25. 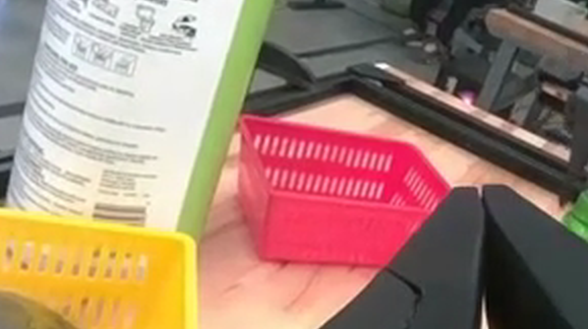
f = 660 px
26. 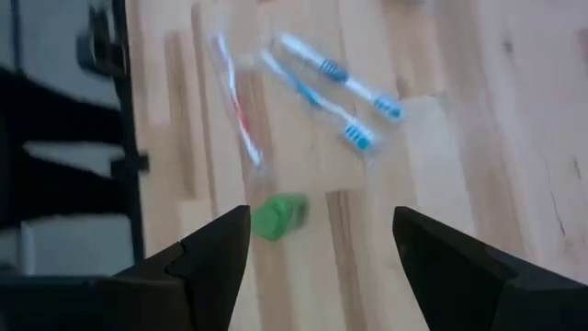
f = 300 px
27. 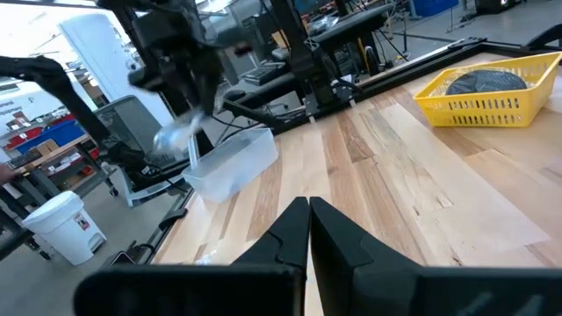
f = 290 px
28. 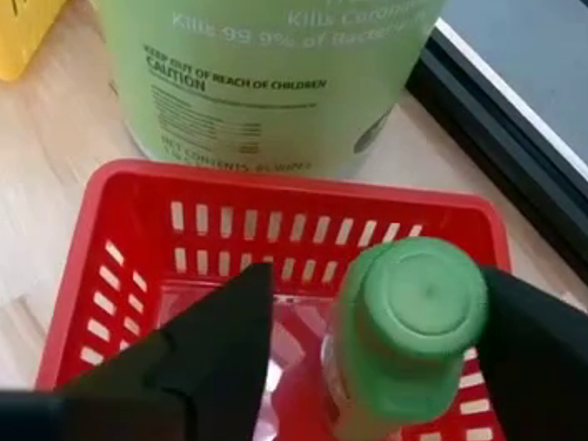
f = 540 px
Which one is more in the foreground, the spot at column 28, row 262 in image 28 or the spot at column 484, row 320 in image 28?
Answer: The spot at column 484, row 320 in image 28.
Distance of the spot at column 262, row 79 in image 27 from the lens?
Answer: ~119.4cm.
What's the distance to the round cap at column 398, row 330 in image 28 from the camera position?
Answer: ~8.7cm.
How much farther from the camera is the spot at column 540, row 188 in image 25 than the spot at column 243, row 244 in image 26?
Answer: 61.1cm.
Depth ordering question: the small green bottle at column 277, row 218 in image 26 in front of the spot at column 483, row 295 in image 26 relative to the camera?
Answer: Nope.
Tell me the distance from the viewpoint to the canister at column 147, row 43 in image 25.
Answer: ~32.4cm.
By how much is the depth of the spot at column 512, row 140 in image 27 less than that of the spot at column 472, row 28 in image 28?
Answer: 101.0cm.
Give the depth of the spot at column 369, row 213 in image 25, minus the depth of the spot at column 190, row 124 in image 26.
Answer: 8.4cm.
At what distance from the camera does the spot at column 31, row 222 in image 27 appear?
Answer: ~234.5cm.
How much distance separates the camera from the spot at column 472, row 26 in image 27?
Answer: ~351.1cm.
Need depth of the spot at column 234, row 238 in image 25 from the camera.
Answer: ~46.5cm.
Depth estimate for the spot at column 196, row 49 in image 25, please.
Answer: ~33.1cm.
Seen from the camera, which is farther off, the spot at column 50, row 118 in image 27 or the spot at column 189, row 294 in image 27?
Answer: The spot at column 50, row 118 in image 27.
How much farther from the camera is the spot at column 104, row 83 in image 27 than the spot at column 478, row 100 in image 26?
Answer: 320.5cm.
